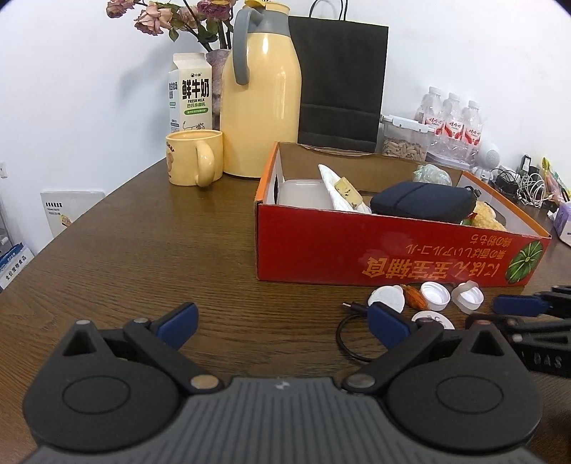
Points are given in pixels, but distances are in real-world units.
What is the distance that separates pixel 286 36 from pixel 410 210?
0.339m

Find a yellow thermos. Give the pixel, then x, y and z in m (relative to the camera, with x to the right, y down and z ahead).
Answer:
[260, 104], at (-0.036, -0.207, 0.373)

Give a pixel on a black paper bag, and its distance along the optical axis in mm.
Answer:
[339,82], 464 mm

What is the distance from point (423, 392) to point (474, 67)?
808mm

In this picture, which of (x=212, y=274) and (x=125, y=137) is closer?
(x=212, y=274)

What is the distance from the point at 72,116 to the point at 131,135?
0.287 meters

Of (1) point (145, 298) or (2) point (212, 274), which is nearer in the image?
(1) point (145, 298)

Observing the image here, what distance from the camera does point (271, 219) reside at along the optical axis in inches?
7.29

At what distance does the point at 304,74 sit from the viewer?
0.468 meters

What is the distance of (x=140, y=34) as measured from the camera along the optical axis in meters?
0.495

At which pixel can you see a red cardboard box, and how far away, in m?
(357, 250), 0.196 m

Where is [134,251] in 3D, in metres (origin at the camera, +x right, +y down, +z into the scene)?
(-0.153, 0.013, 0.243)

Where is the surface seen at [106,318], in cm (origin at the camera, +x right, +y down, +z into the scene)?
(-13.7, 6.1, 16.6)

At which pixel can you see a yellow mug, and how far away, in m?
(194, 160), 0.369 m

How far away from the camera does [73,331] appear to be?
6.9 cm

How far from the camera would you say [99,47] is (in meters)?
0.500

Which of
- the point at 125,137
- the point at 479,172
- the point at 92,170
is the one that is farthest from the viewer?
the point at 92,170

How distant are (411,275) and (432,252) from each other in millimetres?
27

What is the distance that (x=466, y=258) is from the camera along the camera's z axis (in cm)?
19.8

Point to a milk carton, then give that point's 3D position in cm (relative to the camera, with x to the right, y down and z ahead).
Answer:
[190,93], at (-17.7, -27.8, 43.3)

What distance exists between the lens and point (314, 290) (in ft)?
0.703

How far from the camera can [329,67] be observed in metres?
0.452
